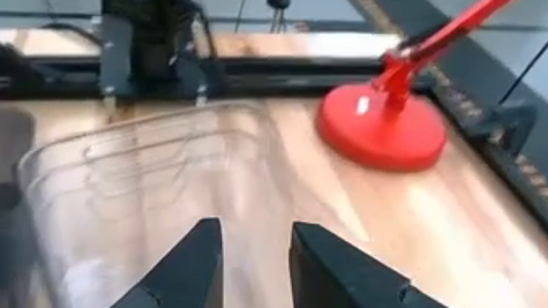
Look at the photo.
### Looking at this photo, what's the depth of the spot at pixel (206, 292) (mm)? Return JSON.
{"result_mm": 73}

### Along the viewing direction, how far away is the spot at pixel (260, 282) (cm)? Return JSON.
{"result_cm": 43.1}

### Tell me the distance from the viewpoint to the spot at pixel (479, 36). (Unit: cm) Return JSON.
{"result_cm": 293.3}

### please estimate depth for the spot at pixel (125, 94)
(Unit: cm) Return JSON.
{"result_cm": 57.9}

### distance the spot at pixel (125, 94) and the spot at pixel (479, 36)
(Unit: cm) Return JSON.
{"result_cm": 272.1}

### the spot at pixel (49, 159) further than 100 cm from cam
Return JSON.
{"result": false}

